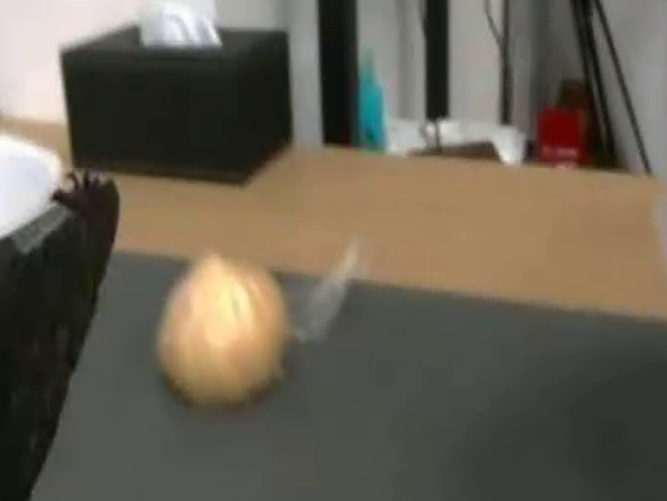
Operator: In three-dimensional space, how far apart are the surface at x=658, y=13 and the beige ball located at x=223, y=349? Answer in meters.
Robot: I get 2.751 m.
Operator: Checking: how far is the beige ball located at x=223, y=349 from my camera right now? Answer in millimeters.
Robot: About 444 mm from the camera.
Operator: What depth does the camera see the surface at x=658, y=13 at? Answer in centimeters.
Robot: It's 277.1 cm away.
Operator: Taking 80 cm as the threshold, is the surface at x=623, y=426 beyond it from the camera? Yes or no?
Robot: no
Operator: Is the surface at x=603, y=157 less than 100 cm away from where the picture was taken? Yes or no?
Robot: no
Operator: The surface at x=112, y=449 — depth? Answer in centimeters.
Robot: Approximately 44.1 cm.
